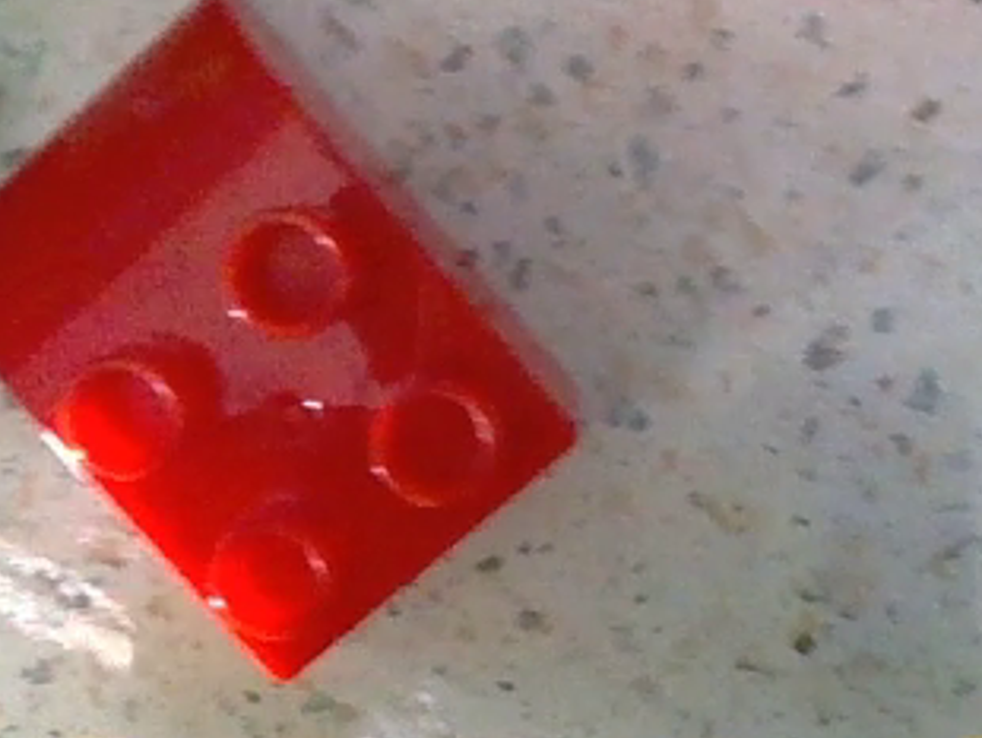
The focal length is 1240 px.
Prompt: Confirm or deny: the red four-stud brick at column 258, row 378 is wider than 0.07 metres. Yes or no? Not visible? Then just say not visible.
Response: No

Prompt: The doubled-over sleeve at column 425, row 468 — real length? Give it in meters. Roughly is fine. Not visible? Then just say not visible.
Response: not visible

